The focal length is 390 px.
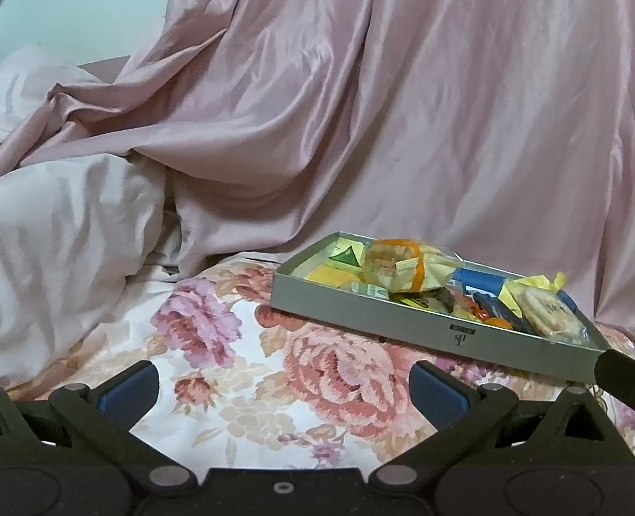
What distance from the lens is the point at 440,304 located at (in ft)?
1.174

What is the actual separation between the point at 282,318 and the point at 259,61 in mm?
396

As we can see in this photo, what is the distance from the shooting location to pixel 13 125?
1.505 ft

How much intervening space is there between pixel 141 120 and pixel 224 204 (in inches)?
7.99

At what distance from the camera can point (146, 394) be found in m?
0.116

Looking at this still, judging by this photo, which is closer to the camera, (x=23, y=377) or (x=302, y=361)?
(x=23, y=377)

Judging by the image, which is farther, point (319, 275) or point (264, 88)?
point (264, 88)

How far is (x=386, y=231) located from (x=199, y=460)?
48.3cm

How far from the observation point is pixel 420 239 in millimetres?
635

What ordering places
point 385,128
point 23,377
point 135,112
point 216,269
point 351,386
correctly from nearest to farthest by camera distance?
point 23,377 < point 351,386 < point 216,269 < point 135,112 < point 385,128

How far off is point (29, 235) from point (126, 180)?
0.455 ft

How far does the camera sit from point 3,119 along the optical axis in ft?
1.476

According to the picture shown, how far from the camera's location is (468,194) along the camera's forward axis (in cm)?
59.5

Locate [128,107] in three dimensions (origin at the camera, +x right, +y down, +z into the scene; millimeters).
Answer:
(-265, -218, 476)

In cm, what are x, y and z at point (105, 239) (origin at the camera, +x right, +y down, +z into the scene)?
(-21.3, -2.0, 34.9)

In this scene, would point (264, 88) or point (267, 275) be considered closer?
point (267, 275)

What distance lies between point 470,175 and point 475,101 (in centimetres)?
12.7

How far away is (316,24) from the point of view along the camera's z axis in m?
0.535

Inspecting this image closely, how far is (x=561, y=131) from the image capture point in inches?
20.76

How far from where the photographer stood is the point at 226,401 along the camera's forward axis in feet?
1.063

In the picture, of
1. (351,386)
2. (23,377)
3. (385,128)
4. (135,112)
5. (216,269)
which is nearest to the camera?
(23,377)

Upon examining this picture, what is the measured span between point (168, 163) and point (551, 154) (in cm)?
58.2

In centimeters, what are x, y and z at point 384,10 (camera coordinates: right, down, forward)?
(10.4, -35.7, 47.3)
